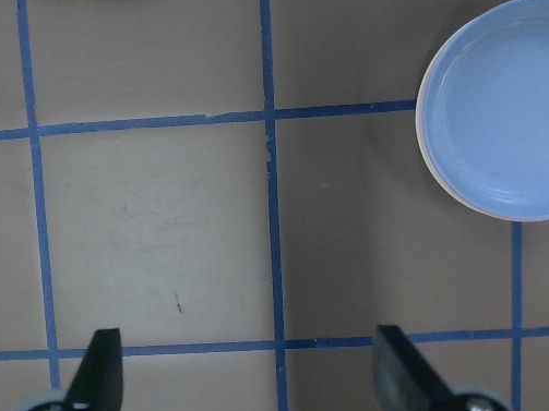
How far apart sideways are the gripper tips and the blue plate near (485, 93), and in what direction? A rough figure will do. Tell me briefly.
0.25 meters right, roughly.
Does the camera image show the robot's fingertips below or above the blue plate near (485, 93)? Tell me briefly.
The robot's fingertips appear below the blue plate near (485, 93) in the camera image.
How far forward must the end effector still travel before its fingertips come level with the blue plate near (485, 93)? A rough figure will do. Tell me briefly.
0.34 meters along the approach axis.
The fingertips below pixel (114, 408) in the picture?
No.
